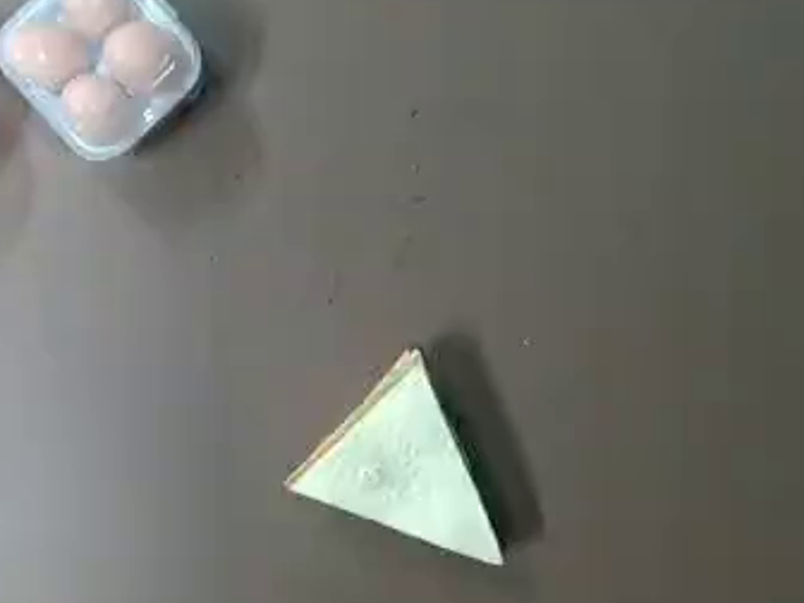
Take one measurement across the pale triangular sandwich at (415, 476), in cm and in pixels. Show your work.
Real size ≈ 13.1 cm
Edge pixels: (349, 416), (501, 555)
Apparent size = √((501 − 349)² + (555 − 416)²) = 206 px
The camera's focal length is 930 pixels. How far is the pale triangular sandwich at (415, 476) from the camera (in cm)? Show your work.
Depth = focal length × real size / apparent size = 930 × 13.1 / 206 = 59.1 cm
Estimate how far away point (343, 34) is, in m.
0.601
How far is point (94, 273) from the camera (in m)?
0.619
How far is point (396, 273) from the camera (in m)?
0.615
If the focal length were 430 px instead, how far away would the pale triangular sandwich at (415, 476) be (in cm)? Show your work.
Depth = focal length × real size / apparent size = 430 × 13.1 / 206 = 27.3 cm
